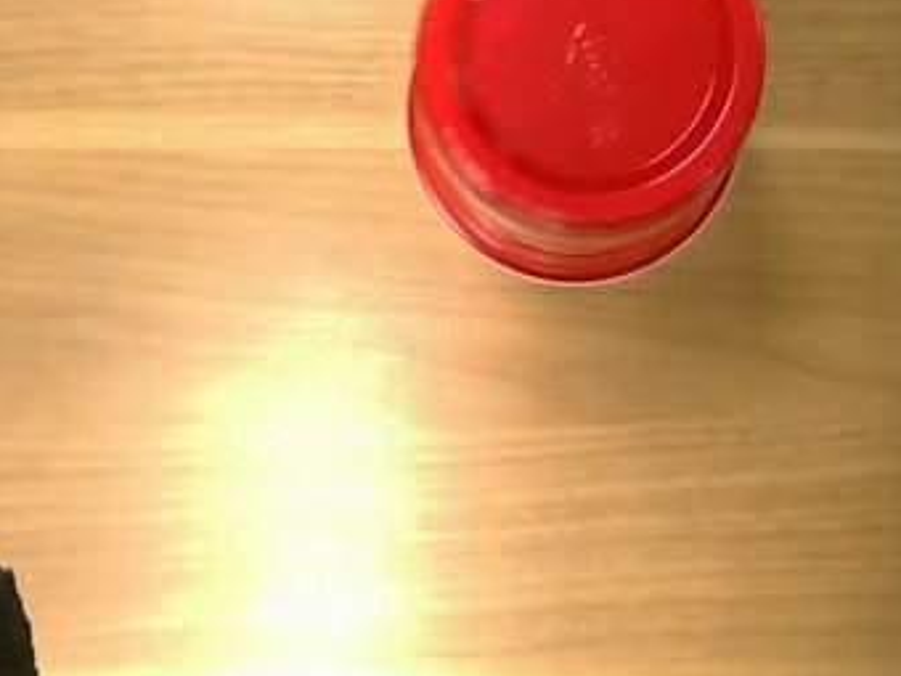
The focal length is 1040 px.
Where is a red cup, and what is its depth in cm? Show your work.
Position in the image: (592, 35)
Edges: (420, 25), (745, 134)
Span in the image = sqrt((745 - 420)^2 + (134 - 25)^2) = 343 px
Physical span: about 6.0 cm
Depth = focal length * physical span / span in the image = 1040 * 6.0 / 343 = 18.2 cm
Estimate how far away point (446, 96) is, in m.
0.182
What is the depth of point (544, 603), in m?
0.303
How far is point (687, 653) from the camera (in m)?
0.303
